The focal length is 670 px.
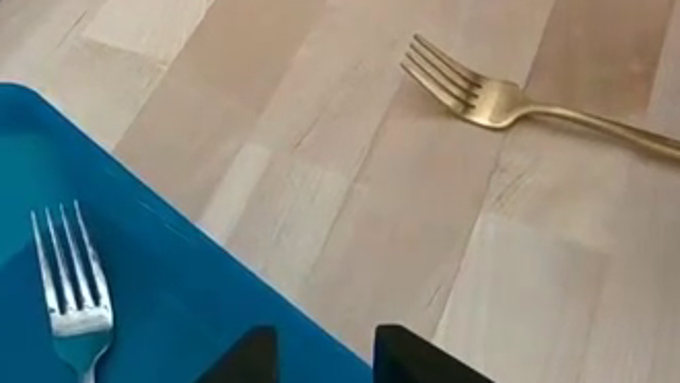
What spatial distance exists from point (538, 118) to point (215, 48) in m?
0.139

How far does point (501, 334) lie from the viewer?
0.749 feet

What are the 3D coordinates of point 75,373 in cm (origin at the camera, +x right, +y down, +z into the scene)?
(-8.9, 6.2, 21.3)

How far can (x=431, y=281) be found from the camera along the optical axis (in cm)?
23.8

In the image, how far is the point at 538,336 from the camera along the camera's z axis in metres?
0.229

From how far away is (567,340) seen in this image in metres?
0.228

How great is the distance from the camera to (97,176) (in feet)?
0.631

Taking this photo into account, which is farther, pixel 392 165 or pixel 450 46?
pixel 450 46

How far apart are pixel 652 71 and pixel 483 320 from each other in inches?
5.39

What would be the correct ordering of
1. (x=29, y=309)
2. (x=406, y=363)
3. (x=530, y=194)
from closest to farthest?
(x=406, y=363)
(x=29, y=309)
(x=530, y=194)

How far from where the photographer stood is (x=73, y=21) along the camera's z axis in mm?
301

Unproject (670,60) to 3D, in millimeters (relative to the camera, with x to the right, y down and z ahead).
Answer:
(135, -53, 296)

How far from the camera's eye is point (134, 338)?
22.0 centimetres

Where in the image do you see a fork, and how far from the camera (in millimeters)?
(75, 299), 221 millimeters

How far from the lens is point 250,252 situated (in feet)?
0.791

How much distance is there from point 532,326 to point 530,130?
0.272 feet

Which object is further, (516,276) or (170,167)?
(170,167)

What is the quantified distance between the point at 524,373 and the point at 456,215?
6.2 centimetres
